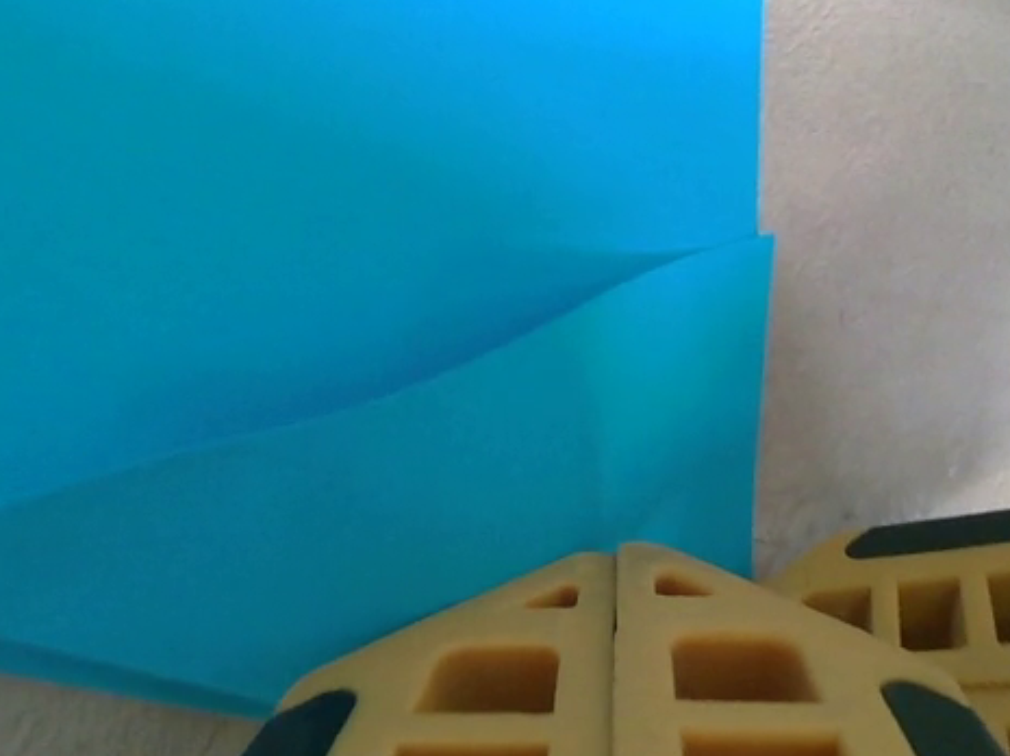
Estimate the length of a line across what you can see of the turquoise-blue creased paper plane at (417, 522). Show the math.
Actual size ≈ 8.0 cm
Edge pixels: (12, 671), (756, 398)
Size in pixels = √((756 - 12)² + (671 - 398)²) = 793 px
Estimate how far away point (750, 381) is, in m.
0.108
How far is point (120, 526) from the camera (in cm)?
6.1
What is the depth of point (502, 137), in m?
0.080
